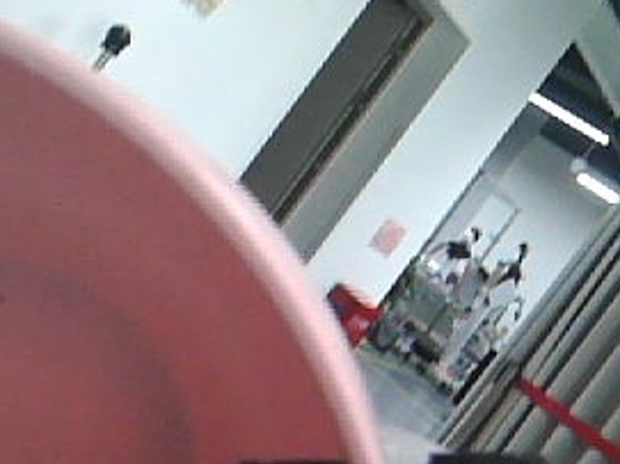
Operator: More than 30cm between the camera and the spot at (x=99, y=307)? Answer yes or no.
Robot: no
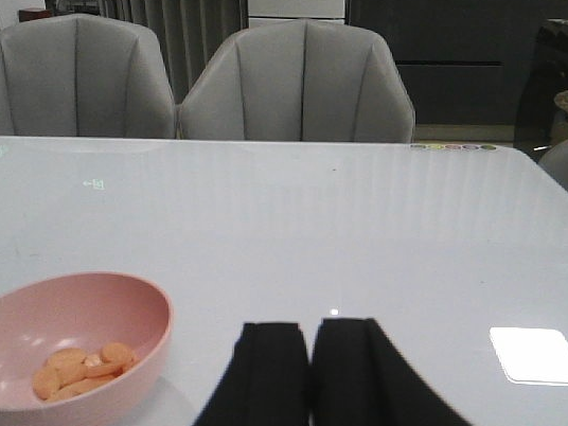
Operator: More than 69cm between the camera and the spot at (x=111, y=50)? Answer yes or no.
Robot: yes
